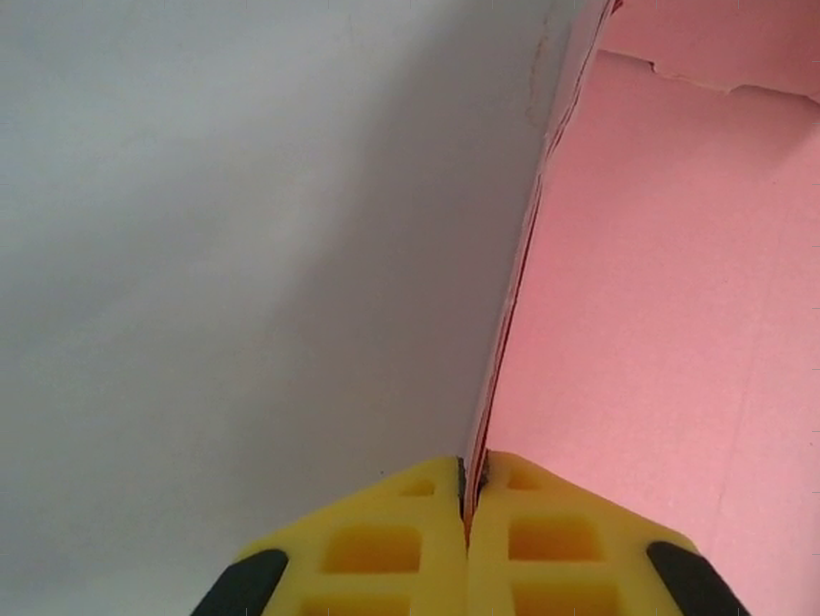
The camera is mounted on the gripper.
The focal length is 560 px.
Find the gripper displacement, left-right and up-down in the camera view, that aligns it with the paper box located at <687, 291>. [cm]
4.7 cm right, then 1.7 cm up.
